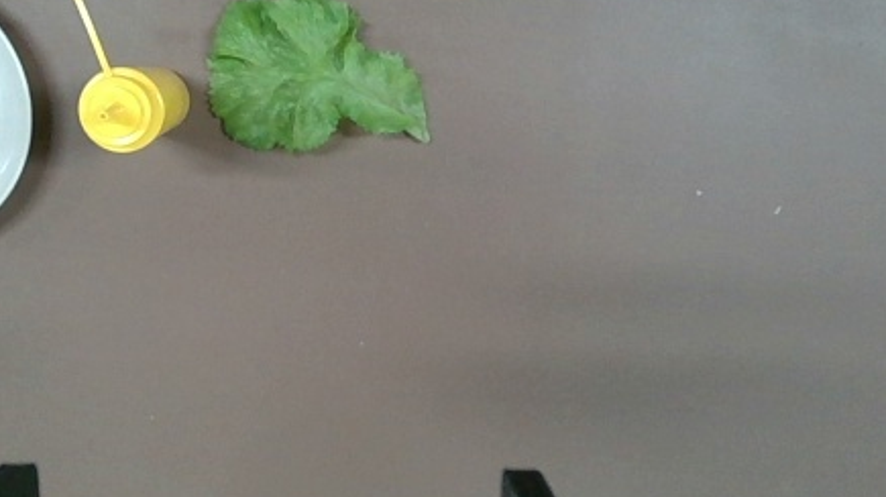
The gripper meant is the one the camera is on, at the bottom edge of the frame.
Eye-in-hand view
fingertips to the leaf at pixel (294, 74)	43 centimetres.
